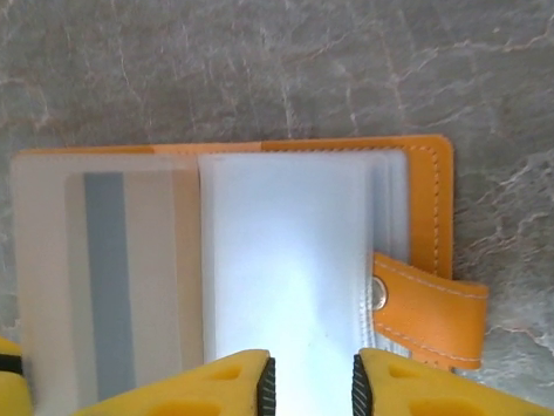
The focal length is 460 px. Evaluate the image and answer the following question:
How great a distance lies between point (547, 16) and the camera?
0.109 metres

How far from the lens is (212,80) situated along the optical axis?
0.518 ft

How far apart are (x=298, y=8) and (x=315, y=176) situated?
0.054 metres

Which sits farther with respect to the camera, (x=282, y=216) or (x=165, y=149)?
(x=165, y=149)

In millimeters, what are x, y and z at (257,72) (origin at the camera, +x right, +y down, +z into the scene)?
(-6, -44, 149)

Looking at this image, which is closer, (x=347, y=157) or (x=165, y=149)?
(x=347, y=157)

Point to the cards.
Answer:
(109,281)

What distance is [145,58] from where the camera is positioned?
0.171 metres

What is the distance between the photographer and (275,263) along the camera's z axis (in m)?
0.138

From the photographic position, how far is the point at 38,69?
19.8cm

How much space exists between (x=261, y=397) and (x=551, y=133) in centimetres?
9.5

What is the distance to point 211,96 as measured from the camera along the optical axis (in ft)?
0.522

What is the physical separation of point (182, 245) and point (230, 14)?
7.9cm

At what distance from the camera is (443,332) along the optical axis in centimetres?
11.5

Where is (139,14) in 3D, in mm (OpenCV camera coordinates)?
(-50, -71, 170)

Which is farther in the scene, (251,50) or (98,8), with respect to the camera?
(98,8)

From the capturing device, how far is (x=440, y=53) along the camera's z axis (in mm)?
122
